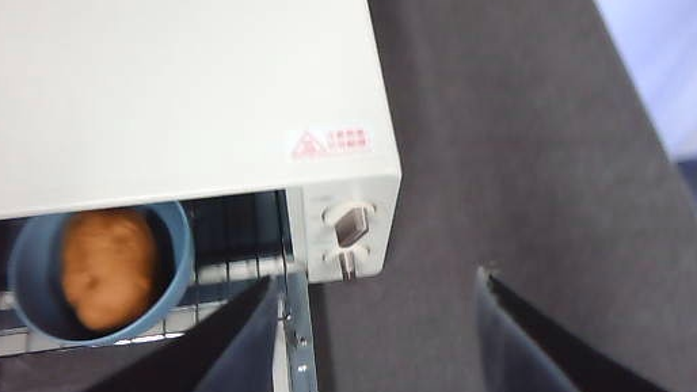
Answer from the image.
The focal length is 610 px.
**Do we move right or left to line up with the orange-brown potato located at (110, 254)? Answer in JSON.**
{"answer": "left"}

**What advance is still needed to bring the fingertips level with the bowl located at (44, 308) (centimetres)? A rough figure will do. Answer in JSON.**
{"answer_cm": 23}

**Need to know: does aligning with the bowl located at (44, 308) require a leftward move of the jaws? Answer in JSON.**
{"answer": true}

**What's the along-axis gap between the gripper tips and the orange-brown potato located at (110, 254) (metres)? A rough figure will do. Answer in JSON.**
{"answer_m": 0.23}

